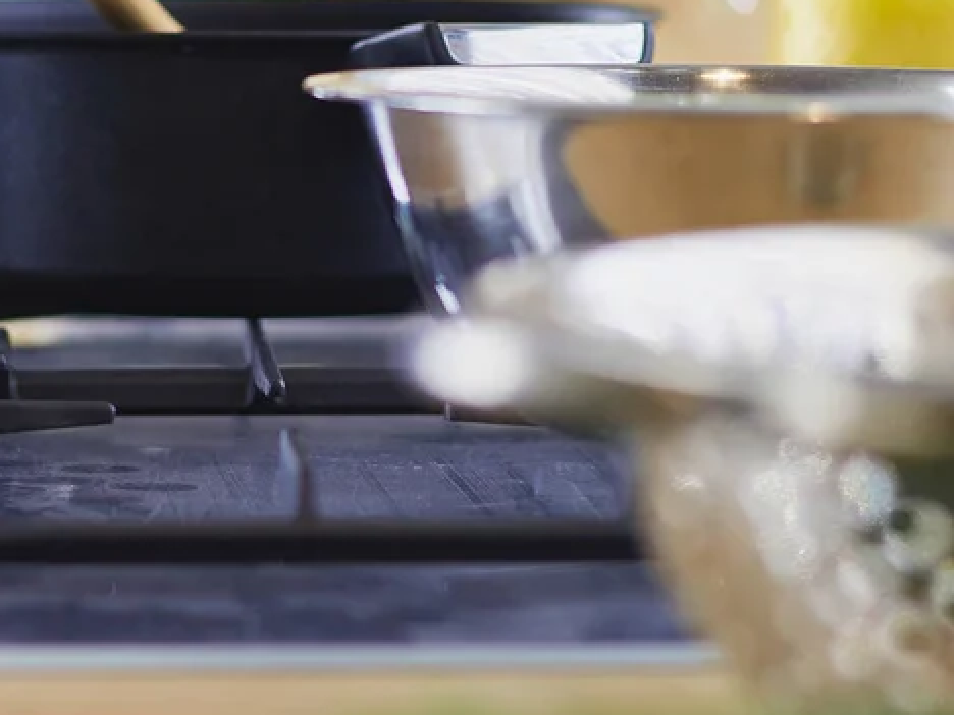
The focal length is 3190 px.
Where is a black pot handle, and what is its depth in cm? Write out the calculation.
Pixel: (508, 45)
Edge pixels: (353, 49), (651, 41)
Size in pixels = sqrt((651 - 353)^2 + (49 - 41)^2) = 298 px
Real size: about 9.1 cm
Distance = focal length * real size / size in pixels = 3190 * 9.1 / 298 = 97.4 cm
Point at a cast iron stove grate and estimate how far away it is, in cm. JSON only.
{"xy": [166, 400], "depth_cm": 98.6}
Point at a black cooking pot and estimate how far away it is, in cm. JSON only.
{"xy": [157, 149], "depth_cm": 101.7}
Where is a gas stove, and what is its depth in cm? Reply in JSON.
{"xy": [215, 496], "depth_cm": 89.9}
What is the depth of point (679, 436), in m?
0.656
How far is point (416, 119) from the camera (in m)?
0.841
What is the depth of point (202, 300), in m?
1.030
